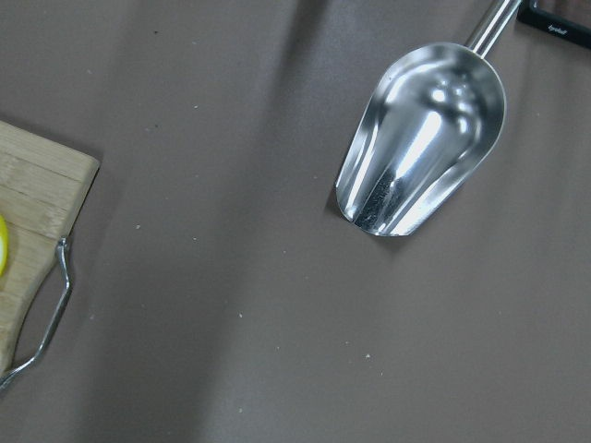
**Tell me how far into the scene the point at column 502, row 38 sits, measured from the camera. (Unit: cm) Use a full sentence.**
The point at column 502, row 38 lies at roughly 36.4 cm from the camera.

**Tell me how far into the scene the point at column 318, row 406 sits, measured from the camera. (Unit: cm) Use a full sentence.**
The point at column 318, row 406 lies at roughly 32.5 cm from the camera.

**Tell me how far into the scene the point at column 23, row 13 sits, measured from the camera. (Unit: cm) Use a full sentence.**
The point at column 23, row 13 lies at roughly 33.2 cm from the camera.

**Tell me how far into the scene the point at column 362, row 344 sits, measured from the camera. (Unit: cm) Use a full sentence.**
The point at column 362, row 344 lies at roughly 33.2 cm from the camera.

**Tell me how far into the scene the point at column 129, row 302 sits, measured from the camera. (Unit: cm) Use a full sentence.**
The point at column 129, row 302 lies at roughly 32.0 cm from the camera.

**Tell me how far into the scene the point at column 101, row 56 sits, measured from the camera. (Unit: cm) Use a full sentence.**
The point at column 101, row 56 lies at roughly 33.4 cm from the camera.

